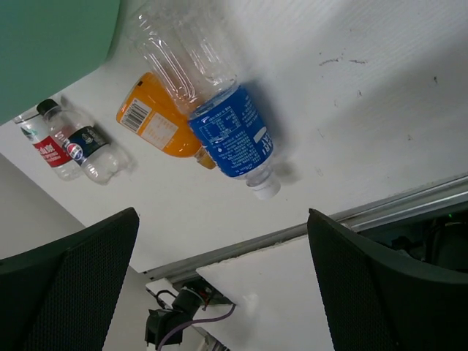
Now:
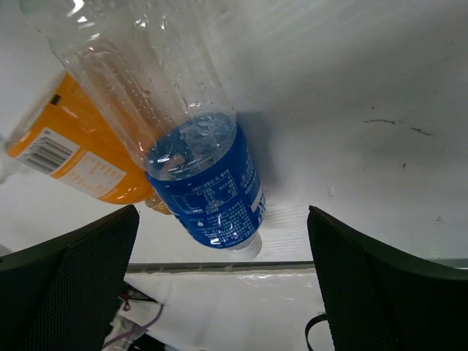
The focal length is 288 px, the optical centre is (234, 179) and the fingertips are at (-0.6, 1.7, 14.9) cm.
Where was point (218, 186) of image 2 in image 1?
[225, 117]
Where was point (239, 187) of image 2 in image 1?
[241, 121]
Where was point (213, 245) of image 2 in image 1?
[232, 171]
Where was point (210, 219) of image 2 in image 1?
[224, 144]
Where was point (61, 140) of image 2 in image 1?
[142, 105]
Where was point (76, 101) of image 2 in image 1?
[151, 84]
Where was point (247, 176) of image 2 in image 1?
[248, 115]
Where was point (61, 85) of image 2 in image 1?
[143, 77]
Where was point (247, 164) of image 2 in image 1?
[246, 107]
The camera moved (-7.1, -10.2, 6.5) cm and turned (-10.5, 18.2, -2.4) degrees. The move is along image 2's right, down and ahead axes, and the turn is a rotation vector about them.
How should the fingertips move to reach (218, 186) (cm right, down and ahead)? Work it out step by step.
Same point in image 1: (225, 117)
Lens distortion: small
With the camera's turn undone = (225, 117) rotated by (10.5, -18.2, 2.4) degrees = (130, 50)
Disparity in y = 50 - 186 = -136 px
Pixels from centre = 50 - 179 = -129 px
Depth = (focal length * move down - pixels from centre * move ahead) / disparity = (288 * (-10.2) - (-129) * 6.5) / (-136) = (-2937.6 - (-838.5)) / (-136) = -2099.1 / (-136) = 15.4 cm
Right of the camera = (x - centre x) * depth / focal length = (218 - 234) * 15.4 / 288 = -0.9 cm
Down from the camera = (y - centre y) * depth / focal length = (186 - 179) * 15.4 / 288 = 0.4 cm
Offset = (right, down, depth) - fingertips = (-0.9, 0.4, 15.4) - (-0.6, 1.7, 14.9) = (-0.3, -1.3, 0.5) cm
Between the fingers? maybe
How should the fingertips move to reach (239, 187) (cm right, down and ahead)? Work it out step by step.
Same point in image 1: (241, 121)
Lens distortion: small
With the camera's turn undone = (241, 121) rotated by (10.5, -18.2, 2.4) degrees = (148, 57)
Disparity in y = 57 - 187 = -130 px
Pixels from centre = 57 - 179 = -122 px
Depth = (focal length * move down - pixels from centre * move ahead) / disparity = (288 * (-10.2) - (-122) * 6.5) / (-130) = (-2937.6 - (-793)) / (-130) = -2144.6 / (-130) = 16.5 cm
Right of the camera = (x - centre x) * depth / focal length = (239 - 234) * 16.5 / 288 = 0.3 cm
Down from the camera = (y - centre y) * depth / focal length = (187 - 179) * 16.5 / 288 = 0.5 cm
Offset = (right, down, depth) - fingertips = (0.3, 0.5, 16.5) - (-0.6, 1.7, 14.9) = (0.9, -1.2, 1.6) cm
Between the fingers? no
